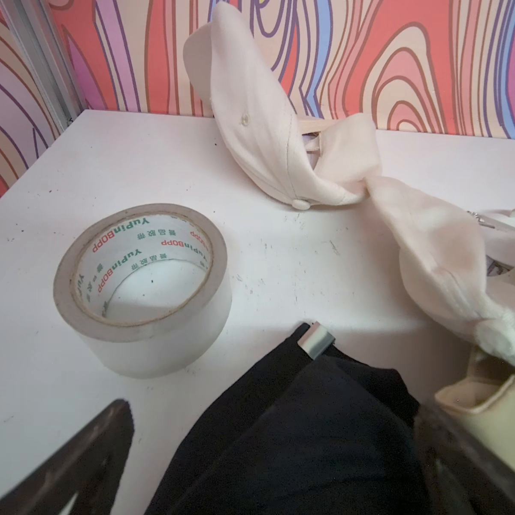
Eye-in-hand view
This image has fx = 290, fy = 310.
Getting the TCP in line with the tape roll at (x=154, y=233) takes 8.1 centimeters left and 0.8 centimeters up.
The axial distance from the jaws to the tape roll at (x=154, y=233) is 12.6 centimeters.
